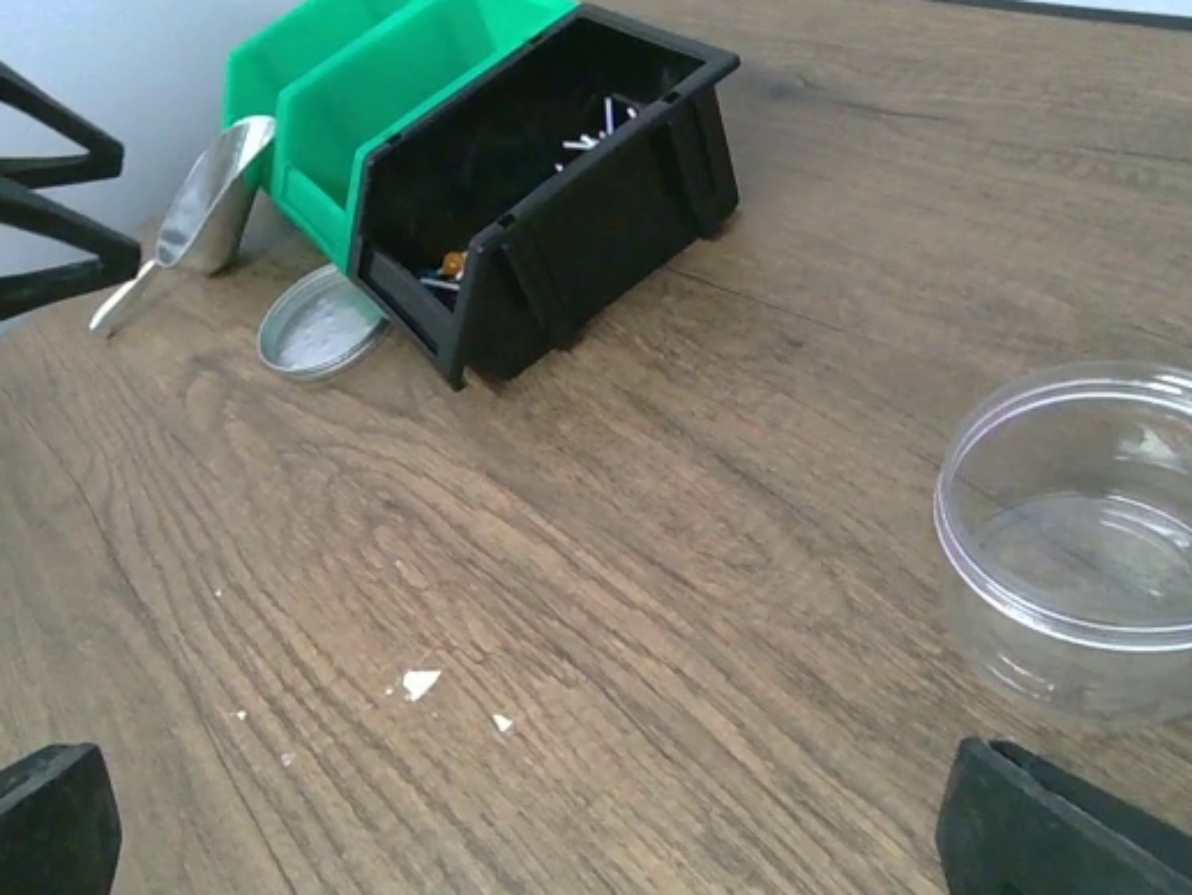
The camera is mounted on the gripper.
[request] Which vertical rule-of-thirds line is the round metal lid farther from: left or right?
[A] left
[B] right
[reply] B
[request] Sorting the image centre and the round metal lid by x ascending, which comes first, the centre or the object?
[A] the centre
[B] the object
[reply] B
